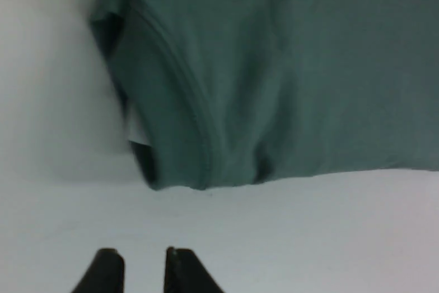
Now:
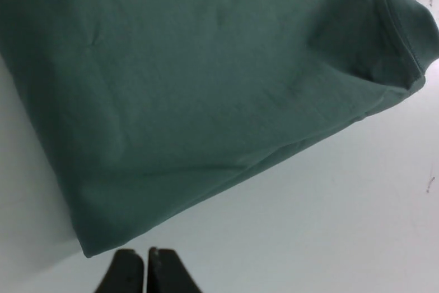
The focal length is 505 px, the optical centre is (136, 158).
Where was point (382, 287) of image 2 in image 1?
out of view
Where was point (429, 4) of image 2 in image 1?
out of view
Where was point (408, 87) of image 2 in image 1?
out of view
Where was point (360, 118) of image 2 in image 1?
out of view
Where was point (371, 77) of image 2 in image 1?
out of view
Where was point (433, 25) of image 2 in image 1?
out of view
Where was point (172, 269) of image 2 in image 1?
on the gripper
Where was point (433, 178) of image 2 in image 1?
out of view
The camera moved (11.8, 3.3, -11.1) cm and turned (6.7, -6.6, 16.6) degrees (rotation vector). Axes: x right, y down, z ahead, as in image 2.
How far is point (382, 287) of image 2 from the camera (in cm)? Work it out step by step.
In image 1: out of view, so can't triangulate
Estimated depth ≈ 43.9 cm
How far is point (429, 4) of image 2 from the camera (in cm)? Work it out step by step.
In image 1: out of view, so can't triangulate
Estimated depth ≈ 48.4 cm
